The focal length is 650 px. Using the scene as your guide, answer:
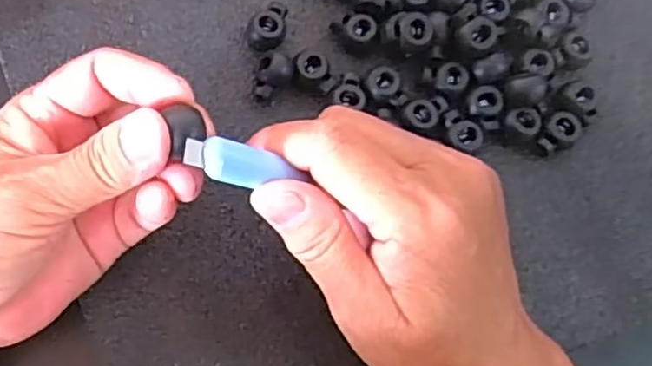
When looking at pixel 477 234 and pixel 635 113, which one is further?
pixel 635 113

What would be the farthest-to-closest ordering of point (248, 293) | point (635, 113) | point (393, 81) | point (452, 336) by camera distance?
point (635, 113), point (393, 81), point (248, 293), point (452, 336)

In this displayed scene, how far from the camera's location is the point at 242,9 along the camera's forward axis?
0.317 metres

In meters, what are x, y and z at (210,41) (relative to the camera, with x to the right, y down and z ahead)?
(-0.056, -0.068, 0.309)

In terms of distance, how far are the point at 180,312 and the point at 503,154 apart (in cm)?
16.5

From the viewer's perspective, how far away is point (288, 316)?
284 millimetres

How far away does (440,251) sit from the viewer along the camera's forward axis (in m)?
0.215

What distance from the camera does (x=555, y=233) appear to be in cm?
32.4

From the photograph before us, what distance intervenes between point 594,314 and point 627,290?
20mm

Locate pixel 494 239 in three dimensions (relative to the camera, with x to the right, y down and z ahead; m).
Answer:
(0.055, 0.020, 0.238)

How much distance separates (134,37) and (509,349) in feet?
0.677

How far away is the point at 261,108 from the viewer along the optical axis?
0.308m

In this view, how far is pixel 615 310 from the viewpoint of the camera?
32.1 centimetres

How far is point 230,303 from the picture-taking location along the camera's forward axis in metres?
0.281

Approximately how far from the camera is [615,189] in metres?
0.337

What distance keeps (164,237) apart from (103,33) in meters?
0.102

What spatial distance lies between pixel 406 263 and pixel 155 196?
0.084 metres

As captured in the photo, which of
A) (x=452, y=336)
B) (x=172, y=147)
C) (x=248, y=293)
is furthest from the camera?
(x=248, y=293)

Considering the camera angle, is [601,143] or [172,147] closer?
[172,147]

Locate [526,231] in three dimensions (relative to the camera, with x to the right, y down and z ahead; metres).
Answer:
(0.088, 0.022, 0.322)

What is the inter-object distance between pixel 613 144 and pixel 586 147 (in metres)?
0.014

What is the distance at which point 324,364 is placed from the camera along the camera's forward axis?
28.2 centimetres

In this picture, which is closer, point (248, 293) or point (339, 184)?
point (339, 184)
